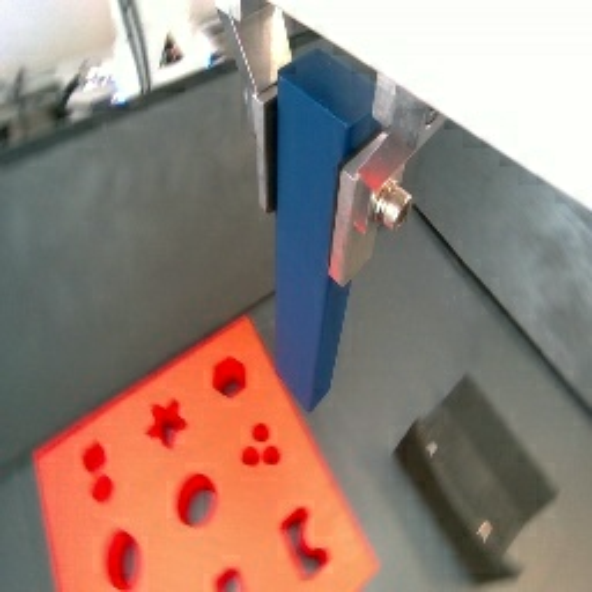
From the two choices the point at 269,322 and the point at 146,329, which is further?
the point at 269,322

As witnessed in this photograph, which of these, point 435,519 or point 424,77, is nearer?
point 424,77

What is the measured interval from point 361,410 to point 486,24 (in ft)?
1.282

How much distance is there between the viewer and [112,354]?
0.408 m

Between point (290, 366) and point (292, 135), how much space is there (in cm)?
11.6

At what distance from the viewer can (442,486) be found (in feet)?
1.113

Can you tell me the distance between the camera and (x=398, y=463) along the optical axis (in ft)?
1.312

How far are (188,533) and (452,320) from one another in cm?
37.5

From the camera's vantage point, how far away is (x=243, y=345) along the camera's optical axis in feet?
1.309

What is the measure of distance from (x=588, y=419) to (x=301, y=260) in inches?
18.13

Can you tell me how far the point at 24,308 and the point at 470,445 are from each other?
19.29 inches

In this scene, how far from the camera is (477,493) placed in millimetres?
382

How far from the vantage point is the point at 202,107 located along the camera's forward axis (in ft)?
1.368

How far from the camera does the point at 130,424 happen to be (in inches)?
14.01

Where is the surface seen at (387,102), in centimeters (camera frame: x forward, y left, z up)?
(9.9, -2.7, 4.0)

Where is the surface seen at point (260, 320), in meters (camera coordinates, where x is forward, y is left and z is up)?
(0.473, 0.037, -0.021)

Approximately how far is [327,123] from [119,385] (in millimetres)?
384

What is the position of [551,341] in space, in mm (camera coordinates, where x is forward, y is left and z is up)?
(453, -332, -40)

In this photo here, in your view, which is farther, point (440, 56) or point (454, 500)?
point (454, 500)

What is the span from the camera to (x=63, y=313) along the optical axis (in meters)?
0.381

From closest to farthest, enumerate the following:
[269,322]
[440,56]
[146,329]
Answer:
[440,56]
[146,329]
[269,322]

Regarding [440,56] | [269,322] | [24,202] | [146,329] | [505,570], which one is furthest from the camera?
[269,322]

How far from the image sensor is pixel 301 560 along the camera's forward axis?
0.349m
